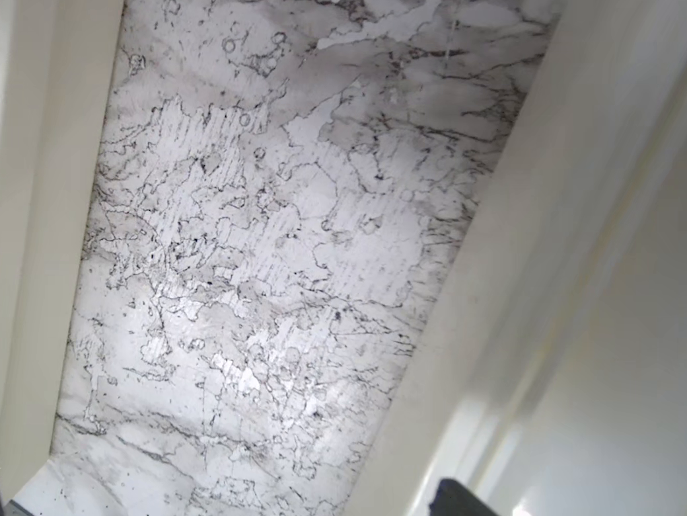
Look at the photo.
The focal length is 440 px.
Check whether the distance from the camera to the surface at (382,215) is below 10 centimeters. no
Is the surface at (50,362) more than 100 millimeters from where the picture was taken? yes
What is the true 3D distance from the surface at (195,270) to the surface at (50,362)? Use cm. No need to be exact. 9 centimeters
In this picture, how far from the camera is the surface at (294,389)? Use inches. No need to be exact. 8 inches
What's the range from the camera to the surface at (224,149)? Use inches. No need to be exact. 8 inches
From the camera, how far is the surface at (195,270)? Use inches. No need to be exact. 8 inches
